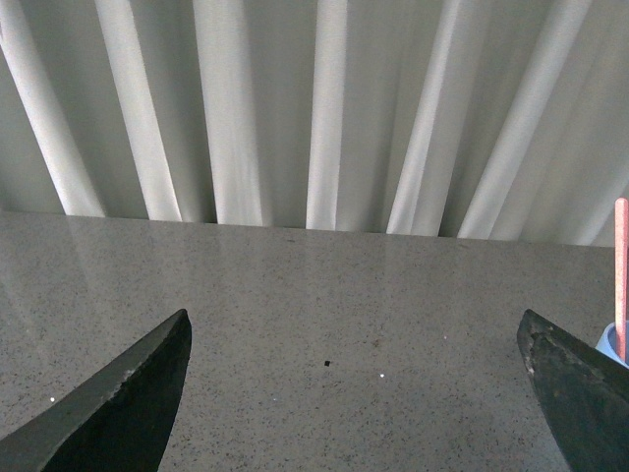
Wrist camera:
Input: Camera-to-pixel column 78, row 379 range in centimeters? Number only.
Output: 40.3
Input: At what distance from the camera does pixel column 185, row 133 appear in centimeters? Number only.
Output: 60.4
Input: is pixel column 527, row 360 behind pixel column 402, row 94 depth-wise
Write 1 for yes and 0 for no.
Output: 0
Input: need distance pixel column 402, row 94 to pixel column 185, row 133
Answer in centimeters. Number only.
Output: 33.1
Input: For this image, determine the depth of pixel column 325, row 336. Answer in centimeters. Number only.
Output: 46.0
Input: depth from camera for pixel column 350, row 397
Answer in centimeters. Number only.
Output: 39.0
